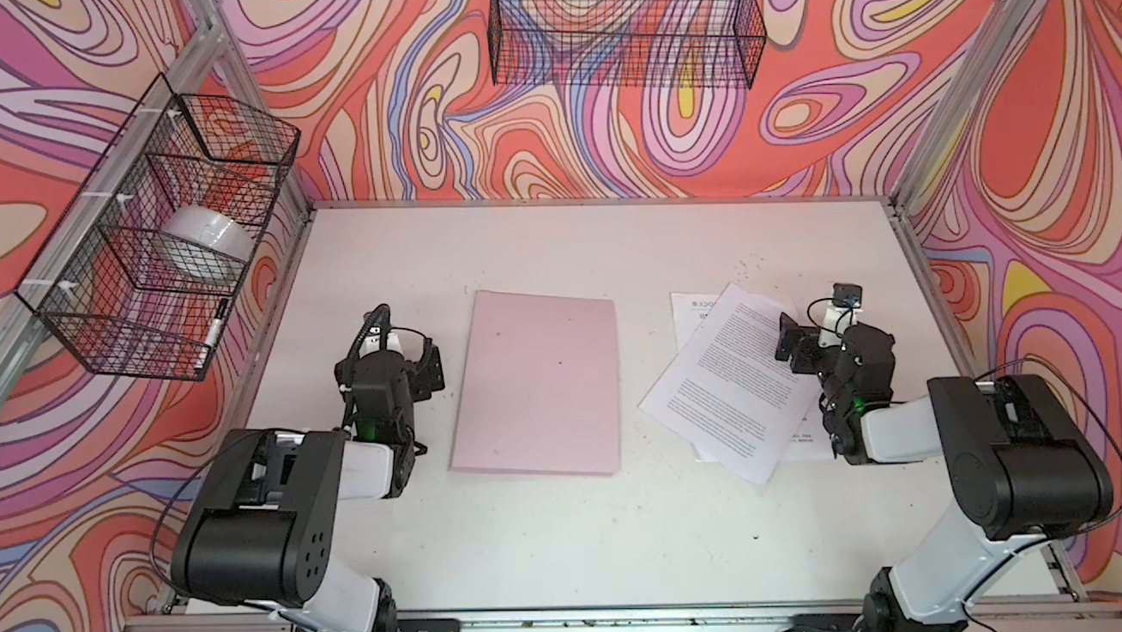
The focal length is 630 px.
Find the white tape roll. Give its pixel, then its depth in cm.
(202, 242), 73.0 cm
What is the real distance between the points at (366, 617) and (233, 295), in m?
0.405
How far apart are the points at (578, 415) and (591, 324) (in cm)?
16.8
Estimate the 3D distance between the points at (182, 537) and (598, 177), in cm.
93.1
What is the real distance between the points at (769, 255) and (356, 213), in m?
0.811
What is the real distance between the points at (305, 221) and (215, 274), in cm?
51.8
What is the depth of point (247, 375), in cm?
104.4
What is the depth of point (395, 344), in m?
0.841
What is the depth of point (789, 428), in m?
0.933
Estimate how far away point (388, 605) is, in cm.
66.8
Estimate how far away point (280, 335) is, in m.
1.040
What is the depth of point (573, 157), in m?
1.205
